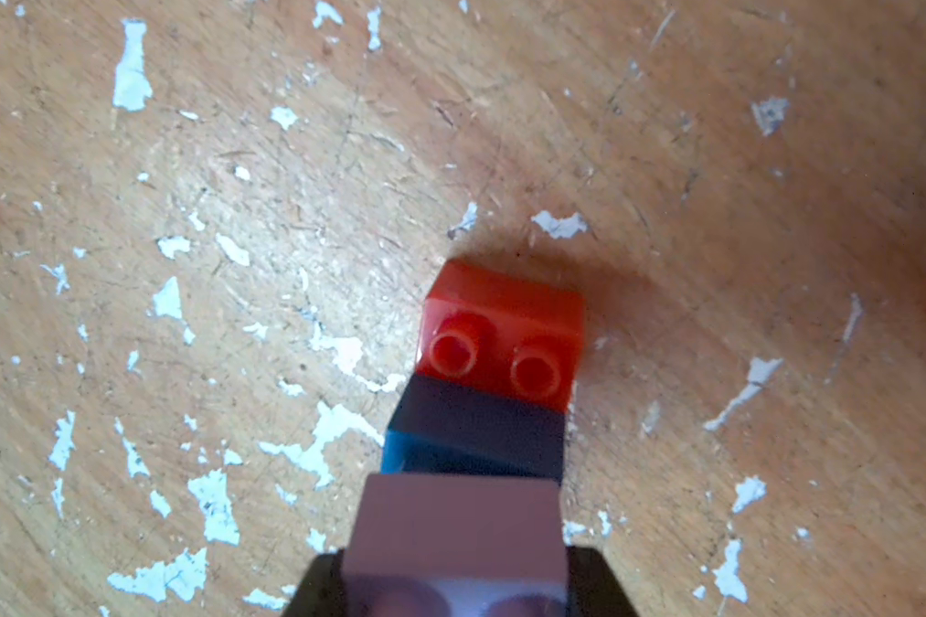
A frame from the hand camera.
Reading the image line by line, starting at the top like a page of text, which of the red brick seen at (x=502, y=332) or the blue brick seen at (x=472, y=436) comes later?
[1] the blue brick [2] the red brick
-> 1
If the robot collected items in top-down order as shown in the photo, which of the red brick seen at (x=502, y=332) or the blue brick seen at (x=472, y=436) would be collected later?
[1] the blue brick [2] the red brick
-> 1
